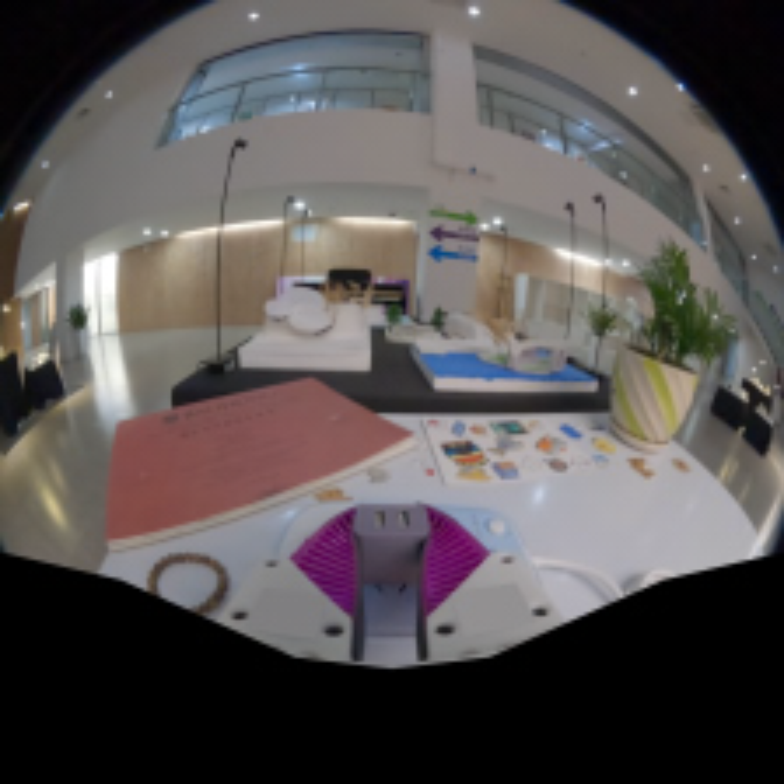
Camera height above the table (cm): 20.0
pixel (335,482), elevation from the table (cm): 0.0
